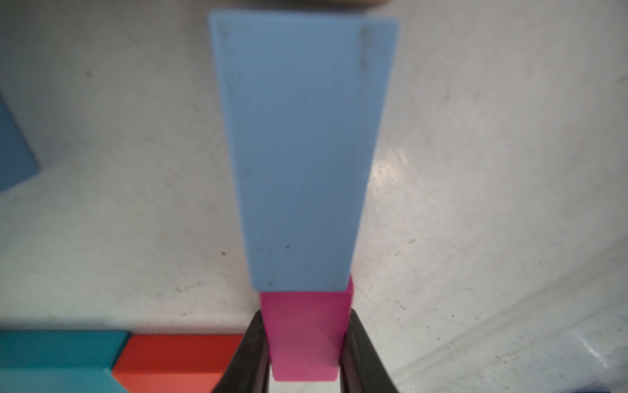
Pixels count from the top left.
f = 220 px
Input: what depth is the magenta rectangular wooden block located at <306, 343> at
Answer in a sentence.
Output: Looking through the camera, the magenta rectangular wooden block located at <306, 343> is about 7.9 centimetres away.
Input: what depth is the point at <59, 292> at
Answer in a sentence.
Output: Looking through the camera, the point at <59, 292> is about 8.6 centimetres away.
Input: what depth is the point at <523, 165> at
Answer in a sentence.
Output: Looking through the camera, the point at <523, 165> is about 6.2 centimetres away.
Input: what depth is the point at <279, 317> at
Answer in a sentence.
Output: Looking through the camera, the point at <279, 317> is about 7.1 centimetres away.
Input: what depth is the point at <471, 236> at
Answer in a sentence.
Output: Looking through the camera, the point at <471, 236> is about 7.6 centimetres away.
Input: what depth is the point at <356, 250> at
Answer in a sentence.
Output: Looking through the camera, the point at <356, 250> is about 7.8 centimetres away.
